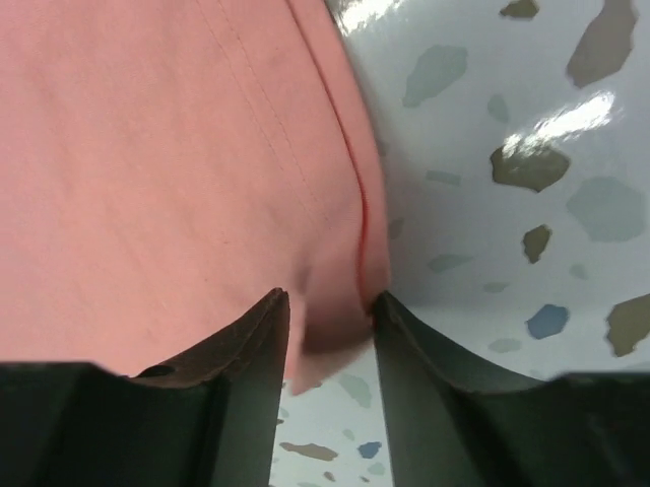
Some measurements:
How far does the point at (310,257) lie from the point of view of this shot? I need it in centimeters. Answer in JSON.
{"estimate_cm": 15.0}
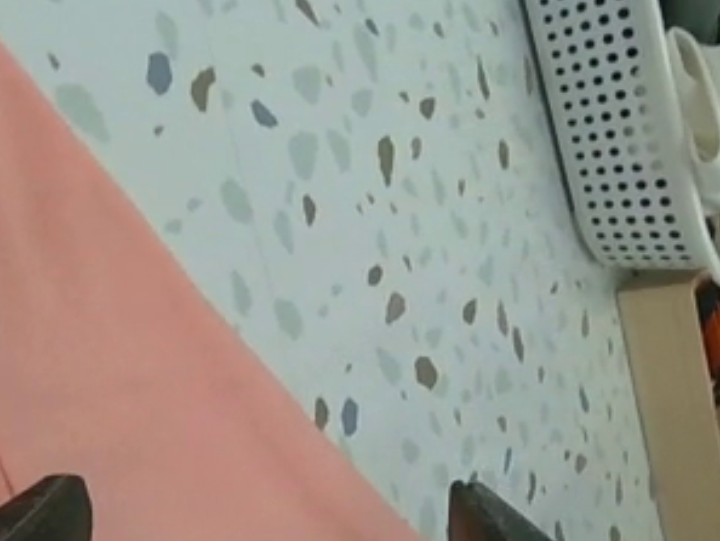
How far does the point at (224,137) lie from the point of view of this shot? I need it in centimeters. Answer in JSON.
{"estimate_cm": 35.0}
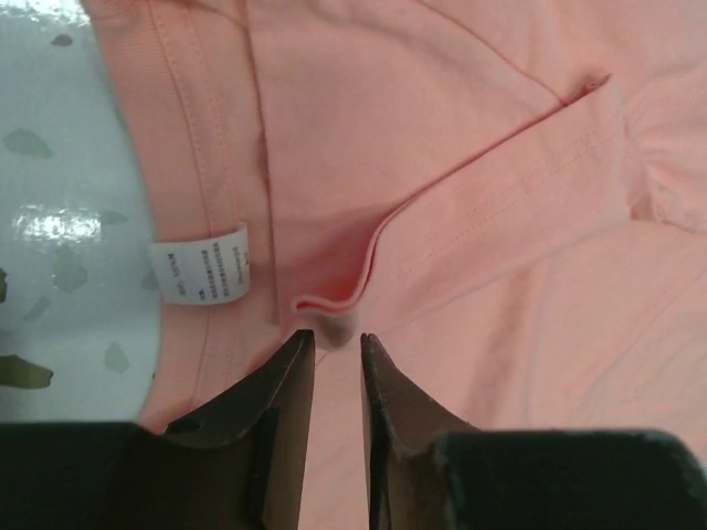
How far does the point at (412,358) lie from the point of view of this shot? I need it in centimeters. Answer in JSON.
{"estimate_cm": 21.5}
